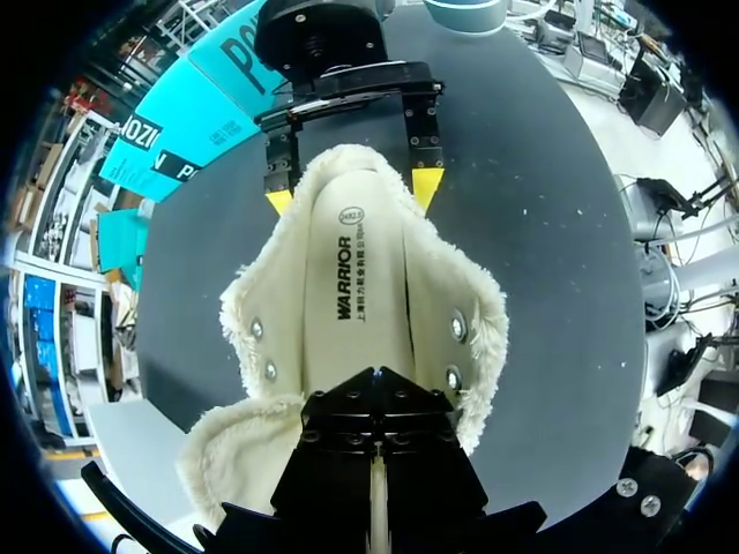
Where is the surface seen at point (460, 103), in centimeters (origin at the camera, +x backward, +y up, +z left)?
(-17.7, 17.3, -8.1)

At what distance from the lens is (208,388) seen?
7.50 inches

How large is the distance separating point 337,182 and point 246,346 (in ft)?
0.388

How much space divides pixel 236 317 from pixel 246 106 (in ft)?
0.896

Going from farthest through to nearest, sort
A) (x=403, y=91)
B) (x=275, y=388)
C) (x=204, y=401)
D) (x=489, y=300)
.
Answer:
1. (x=204, y=401)
2. (x=403, y=91)
3. (x=275, y=388)
4. (x=489, y=300)

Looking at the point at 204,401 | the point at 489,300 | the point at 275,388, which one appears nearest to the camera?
the point at 489,300

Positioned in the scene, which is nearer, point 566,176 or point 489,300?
point 489,300

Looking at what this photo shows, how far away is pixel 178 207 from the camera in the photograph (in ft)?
0.816

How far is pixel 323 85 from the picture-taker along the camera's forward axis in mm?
120

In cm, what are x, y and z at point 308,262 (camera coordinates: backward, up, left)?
(-15.1, 1.3, 4.3)

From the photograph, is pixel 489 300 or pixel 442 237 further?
pixel 442 237

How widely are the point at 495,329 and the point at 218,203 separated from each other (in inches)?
11.14

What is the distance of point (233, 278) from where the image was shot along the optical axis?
199 millimetres

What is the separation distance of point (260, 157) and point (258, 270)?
0.637 ft

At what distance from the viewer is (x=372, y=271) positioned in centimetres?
14.5

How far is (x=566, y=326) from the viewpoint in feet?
0.434

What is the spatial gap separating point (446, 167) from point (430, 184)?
0.046 meters

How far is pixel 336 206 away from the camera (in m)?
0.153

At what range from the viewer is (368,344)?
13.5 cm

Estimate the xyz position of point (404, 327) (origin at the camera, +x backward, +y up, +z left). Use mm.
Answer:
(-135, -24, -16)

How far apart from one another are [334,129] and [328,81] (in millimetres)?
84

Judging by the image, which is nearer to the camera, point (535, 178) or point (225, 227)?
point (535, 178)

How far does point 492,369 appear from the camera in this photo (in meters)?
0.072
